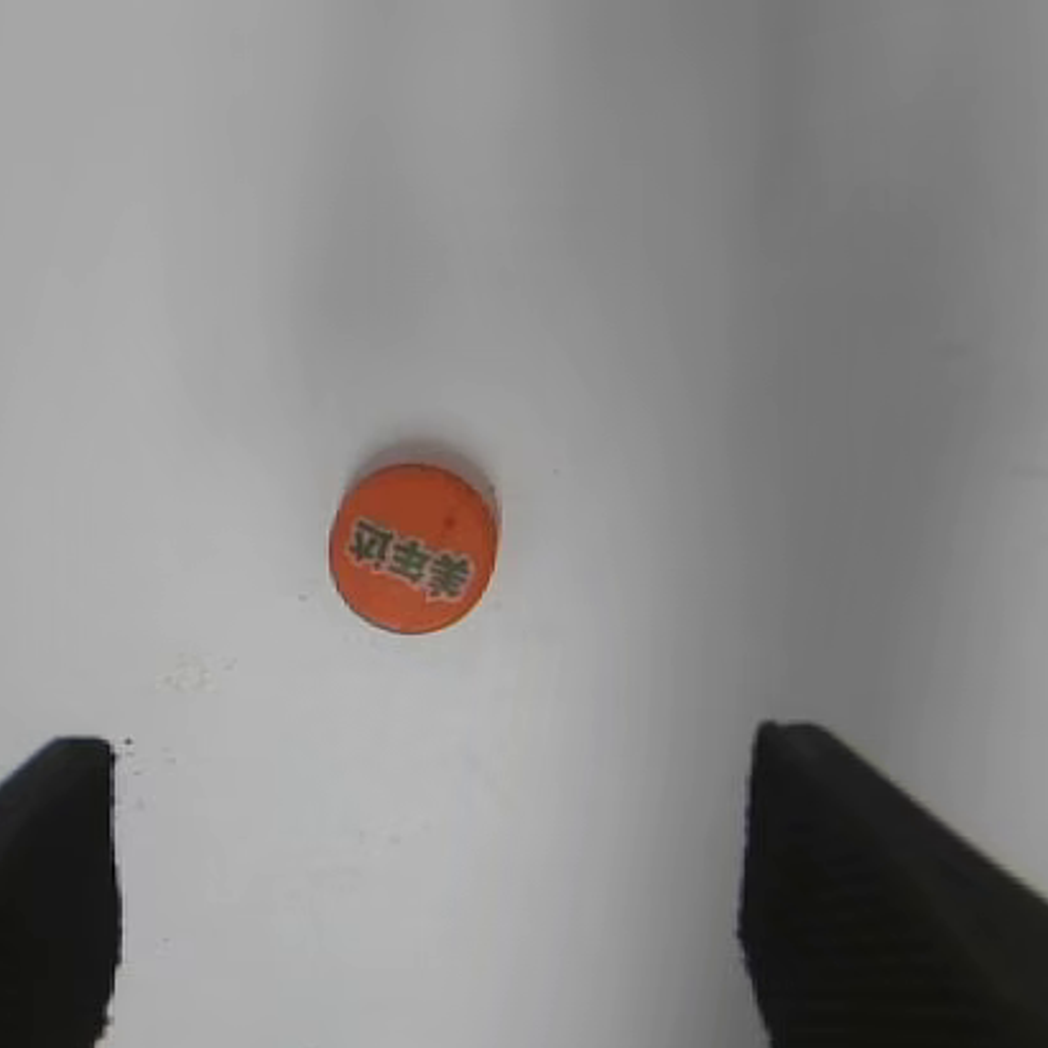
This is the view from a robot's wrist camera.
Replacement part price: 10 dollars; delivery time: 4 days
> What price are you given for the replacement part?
The replacement part costs 10 dollars.
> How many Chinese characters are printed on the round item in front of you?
There are three characters printed on it.
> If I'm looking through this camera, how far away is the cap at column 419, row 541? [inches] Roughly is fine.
8 inches
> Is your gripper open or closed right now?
My gripper is open, with its two fingers spread apart.
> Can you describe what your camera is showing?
I see a round orange cap with Chinese characters on it lying on a plain pale surface, with two dark gripper fingers at the lower edges of the view.
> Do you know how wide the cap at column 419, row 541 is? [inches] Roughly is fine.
1 inch
